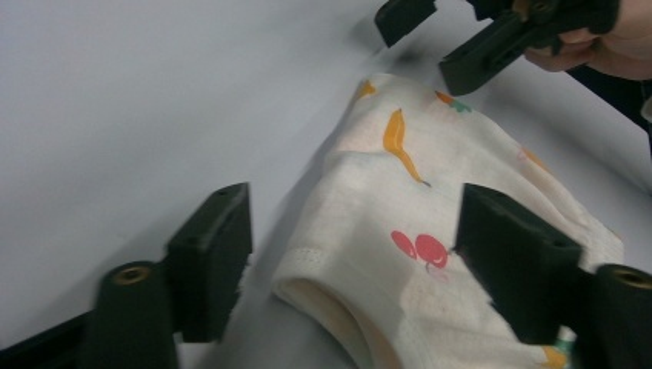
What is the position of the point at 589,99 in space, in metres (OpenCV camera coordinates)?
(0.269, -0.088, 0.338)

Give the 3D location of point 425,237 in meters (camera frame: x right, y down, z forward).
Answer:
(0.043, 0.023, 0.144)

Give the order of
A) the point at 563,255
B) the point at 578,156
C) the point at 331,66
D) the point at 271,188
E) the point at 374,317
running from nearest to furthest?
the point at 563,255
the point at 374,317
the point at 271,188
the point at 331,66
the point at 578,156

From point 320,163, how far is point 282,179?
2.2 cm

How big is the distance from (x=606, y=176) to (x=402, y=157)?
8.57 inches

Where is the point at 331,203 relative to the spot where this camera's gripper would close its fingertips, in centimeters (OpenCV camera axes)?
(-0.8, 0.0, 1.2)

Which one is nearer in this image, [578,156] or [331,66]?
[331,66]

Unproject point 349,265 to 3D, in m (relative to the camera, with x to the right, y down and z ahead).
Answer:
(0.008, 0.027, 0.111)

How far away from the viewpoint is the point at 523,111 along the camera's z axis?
0.888ft

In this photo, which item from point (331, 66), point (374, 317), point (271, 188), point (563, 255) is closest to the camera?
point (563, 255)

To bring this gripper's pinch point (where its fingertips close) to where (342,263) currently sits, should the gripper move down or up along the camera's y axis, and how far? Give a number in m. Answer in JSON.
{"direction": "down", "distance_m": 0.019}

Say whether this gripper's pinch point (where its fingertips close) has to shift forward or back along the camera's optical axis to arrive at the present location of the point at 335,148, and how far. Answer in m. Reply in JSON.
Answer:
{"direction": "forward", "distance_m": 0.043}

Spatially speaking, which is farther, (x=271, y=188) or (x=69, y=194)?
(x=271, y=188)

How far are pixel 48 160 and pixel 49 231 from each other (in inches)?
1.09

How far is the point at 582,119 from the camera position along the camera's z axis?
30.7 centimetres

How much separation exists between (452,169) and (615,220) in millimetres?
158

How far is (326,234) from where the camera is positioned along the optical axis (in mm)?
115

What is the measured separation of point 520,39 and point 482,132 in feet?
0.181

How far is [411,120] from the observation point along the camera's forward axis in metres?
0.184

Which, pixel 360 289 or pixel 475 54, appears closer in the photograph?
pixel 360 289

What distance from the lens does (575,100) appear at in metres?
0.323

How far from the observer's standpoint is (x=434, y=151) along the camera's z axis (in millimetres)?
183

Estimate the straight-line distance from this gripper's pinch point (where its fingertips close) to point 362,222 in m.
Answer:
0.015

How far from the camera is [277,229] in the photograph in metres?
0.137

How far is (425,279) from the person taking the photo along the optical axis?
123 mm

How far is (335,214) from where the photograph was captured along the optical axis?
0.402 ft
